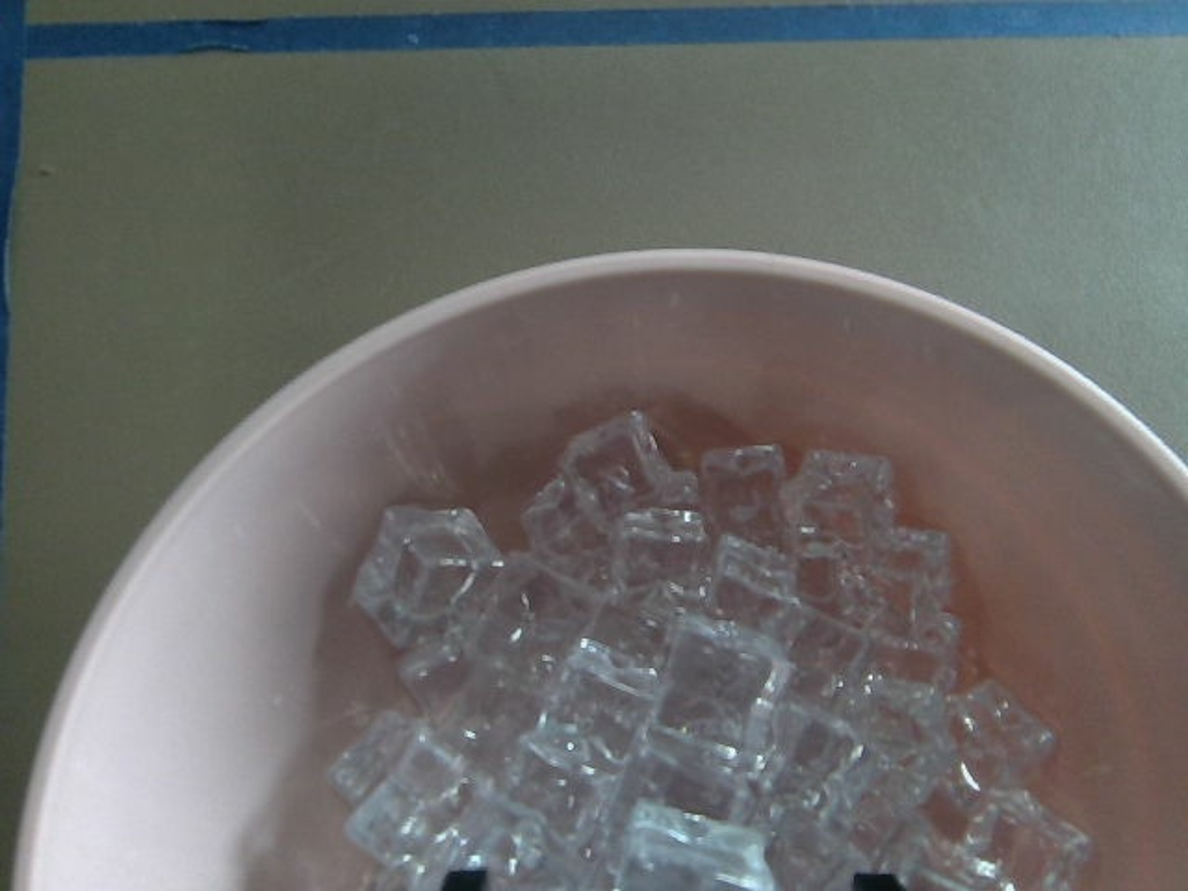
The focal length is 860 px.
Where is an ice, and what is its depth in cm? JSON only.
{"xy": [739, 477], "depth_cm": 19.3}
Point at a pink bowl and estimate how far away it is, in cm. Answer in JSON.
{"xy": [229, 669], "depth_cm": 16.2}
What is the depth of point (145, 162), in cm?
23.6
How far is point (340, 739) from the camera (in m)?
0.20
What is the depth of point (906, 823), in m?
0.18
